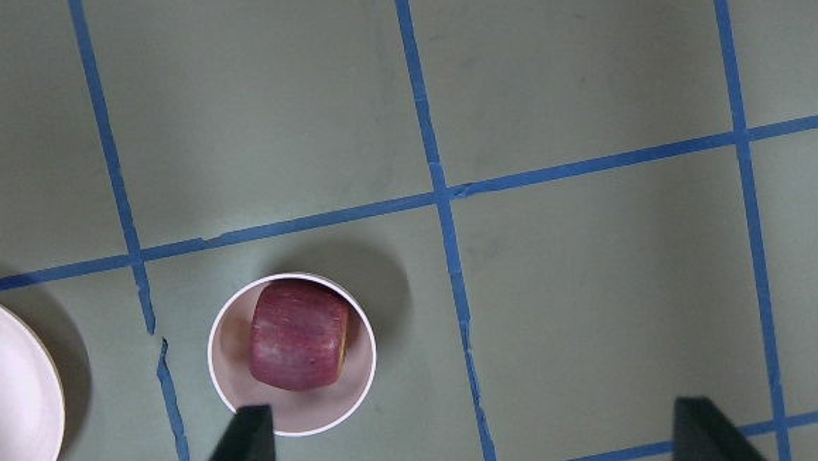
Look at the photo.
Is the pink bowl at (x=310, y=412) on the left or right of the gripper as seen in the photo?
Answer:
left
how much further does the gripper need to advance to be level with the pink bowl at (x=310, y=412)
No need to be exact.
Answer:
313 millimetres
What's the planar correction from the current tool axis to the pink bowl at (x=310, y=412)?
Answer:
left by 97 millimetres, down by 148 millimetres
